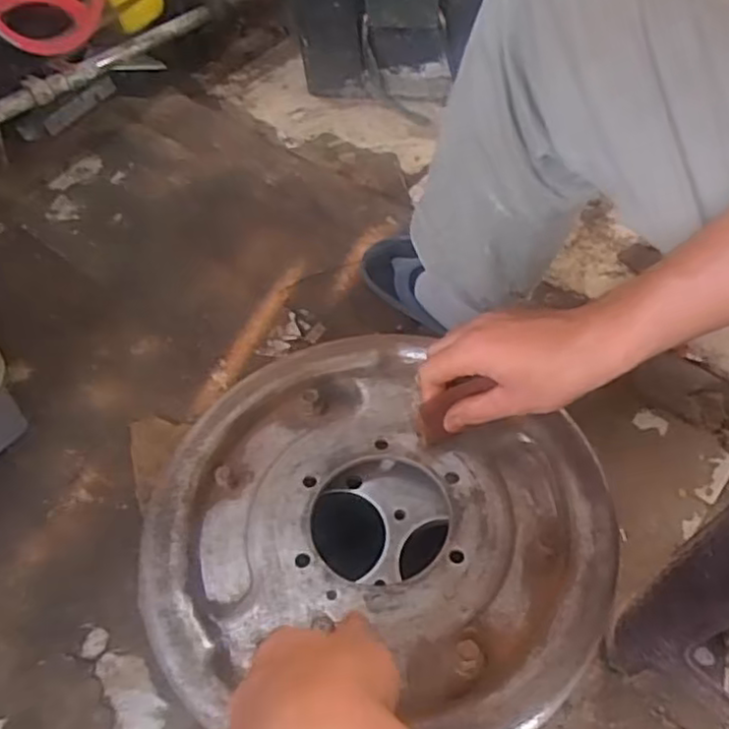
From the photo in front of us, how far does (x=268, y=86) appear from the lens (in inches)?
48.28

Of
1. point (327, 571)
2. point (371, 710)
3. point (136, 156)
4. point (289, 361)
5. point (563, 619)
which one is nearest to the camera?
point (371, 710)

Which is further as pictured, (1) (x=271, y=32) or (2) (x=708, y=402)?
(1) (x=271, y=32)

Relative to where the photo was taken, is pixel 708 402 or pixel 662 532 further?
pixel 708 402

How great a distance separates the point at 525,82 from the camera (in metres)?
0.46

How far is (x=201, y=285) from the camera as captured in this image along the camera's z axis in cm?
93.7

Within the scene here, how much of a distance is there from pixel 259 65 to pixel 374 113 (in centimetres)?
25.8

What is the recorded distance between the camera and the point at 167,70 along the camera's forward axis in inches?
48.64

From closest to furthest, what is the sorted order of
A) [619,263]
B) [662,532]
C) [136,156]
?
[662,532] < [619,263] < [136,156]

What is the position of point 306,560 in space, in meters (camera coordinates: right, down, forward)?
(-0.036, 0.125, 0.440)

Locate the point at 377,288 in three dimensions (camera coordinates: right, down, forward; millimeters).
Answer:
(19, -101, 913)

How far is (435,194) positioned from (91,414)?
49.3 cm

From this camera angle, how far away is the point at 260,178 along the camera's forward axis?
1.06 metres

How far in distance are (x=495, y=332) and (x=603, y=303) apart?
0.221 feet

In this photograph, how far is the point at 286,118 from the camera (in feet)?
3.85

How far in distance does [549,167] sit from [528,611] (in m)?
0.33

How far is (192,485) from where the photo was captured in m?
0.47

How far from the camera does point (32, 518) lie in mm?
779

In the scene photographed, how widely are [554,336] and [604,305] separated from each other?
0.113 ft

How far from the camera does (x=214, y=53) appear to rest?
1.28 m

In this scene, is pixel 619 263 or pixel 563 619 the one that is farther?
pixel 619 263

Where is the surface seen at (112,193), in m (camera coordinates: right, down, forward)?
(-0.378, -0.259, 1.071)

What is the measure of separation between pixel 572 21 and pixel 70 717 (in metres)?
0.71
